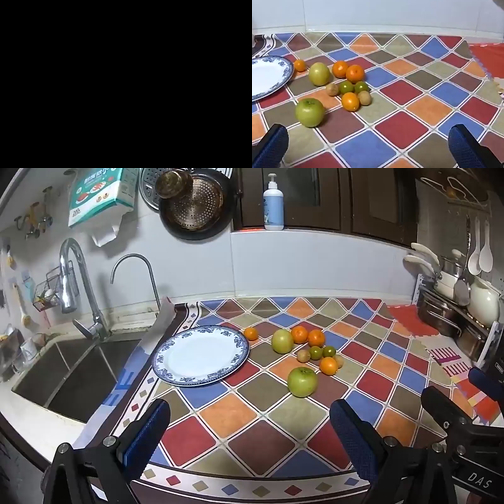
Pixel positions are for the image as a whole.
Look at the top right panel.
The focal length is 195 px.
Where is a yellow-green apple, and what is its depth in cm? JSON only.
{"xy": [319, 74], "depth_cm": 41.1}
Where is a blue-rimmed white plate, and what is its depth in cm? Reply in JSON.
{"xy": [256, 80], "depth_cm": 43.8}
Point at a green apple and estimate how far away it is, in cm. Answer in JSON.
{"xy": [309, 112], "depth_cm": 30.0}
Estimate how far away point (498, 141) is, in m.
0.27
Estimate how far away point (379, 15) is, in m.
0.60
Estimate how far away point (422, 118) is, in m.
0.34
